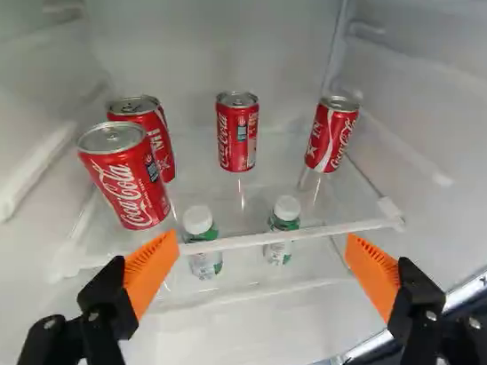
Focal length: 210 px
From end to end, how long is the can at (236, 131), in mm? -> Roughly 109 millimetres at its longest.
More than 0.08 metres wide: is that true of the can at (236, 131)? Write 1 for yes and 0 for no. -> 0
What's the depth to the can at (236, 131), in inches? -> Depth: 10.7 inches.
